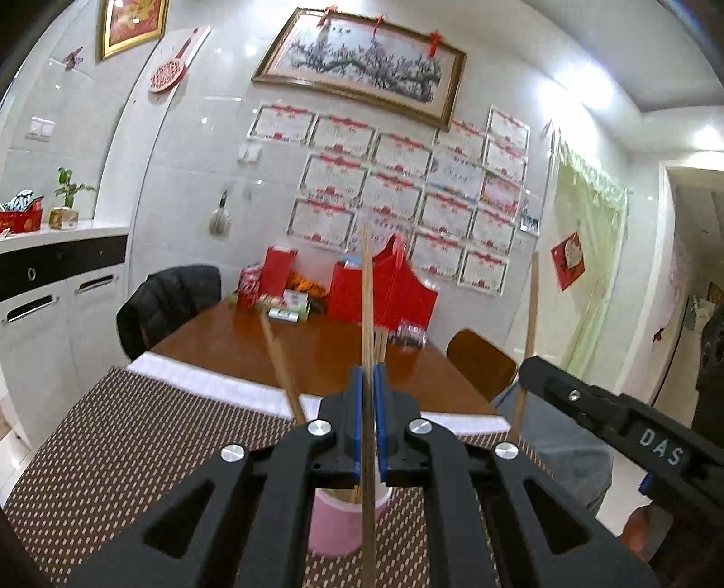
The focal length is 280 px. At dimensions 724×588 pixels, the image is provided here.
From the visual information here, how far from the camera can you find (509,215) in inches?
49.00

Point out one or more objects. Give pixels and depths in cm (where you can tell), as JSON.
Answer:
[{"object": "wooden table", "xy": [326, 348], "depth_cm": 75.7}, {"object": "black chair", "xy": [168, 303], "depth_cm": 64.0}, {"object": "brown chair", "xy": [480, 362], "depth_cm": 96.7}, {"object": "pink cup", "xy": [337, 525], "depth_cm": 18.7}, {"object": "brown dotted mat", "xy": [113, 434]}, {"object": "wooden chopstick", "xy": [368, 308], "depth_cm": 15.3}]

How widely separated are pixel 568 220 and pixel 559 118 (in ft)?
2.276

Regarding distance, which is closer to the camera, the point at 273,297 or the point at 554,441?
the point at 554,441

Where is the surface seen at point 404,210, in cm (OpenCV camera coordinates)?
(17.6, -41.0, 117.6)

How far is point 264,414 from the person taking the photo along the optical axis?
0.413 metres

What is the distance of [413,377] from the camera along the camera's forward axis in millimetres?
723

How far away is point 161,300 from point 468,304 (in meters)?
1.286

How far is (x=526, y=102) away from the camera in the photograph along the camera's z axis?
1093mm

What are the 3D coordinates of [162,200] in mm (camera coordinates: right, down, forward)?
(-961, -487, 1001)

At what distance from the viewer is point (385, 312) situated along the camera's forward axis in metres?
1.058

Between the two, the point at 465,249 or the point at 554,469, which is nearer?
the point at 554,469

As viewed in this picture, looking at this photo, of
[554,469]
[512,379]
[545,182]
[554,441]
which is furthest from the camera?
[545,182]

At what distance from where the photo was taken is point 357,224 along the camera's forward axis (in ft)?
3.820

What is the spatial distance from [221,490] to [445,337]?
4.527 feet

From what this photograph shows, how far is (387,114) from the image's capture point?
1.052 m

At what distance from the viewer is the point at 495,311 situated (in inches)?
53.63

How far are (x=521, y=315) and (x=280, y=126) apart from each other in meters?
1.571
